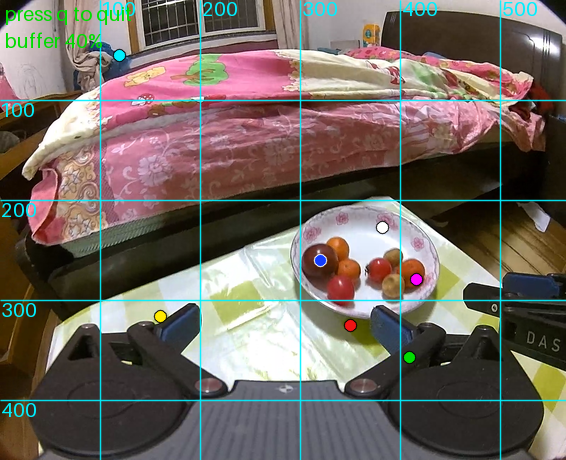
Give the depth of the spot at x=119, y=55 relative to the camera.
roughly 159 cm
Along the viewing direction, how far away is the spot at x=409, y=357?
roughly 7 cm
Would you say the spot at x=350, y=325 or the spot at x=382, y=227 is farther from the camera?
the spot at x=382, y=227
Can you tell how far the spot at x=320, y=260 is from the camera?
roughly 29 cm
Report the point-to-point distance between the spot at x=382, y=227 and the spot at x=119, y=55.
roughly 271 cm
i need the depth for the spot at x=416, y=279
roughly 28 cm
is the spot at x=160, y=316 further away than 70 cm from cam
no
